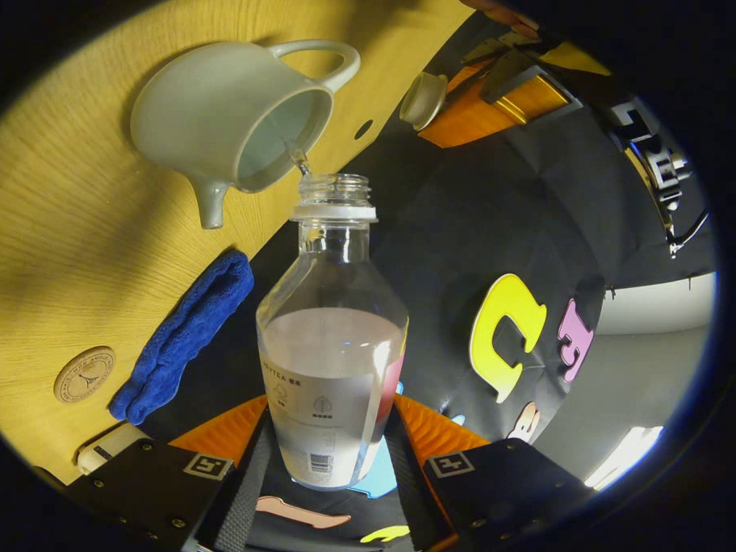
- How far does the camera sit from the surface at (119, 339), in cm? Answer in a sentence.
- Along the camera's viewing axis, the surface at (119, 339) is 18 cm out.
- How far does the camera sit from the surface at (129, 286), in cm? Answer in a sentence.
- Along the camera's viewing axis, the surface at (129, 286) is 16 cm out.
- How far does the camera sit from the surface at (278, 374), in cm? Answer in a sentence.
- Along the camera's viewing axis, the surface at (278, 374) is 7 cm out.
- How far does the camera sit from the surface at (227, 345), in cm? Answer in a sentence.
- Along the camera's viewing axis, the surface at (227, 345) is 36 cm out.
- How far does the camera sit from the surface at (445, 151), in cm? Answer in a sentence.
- Along the camera's viewing axis, the surface at (445, 151) is 51 cm out.
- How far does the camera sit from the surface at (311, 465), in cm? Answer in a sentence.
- Along the camera's viewing axis, the surface at (311, 465) is 8 cm out.
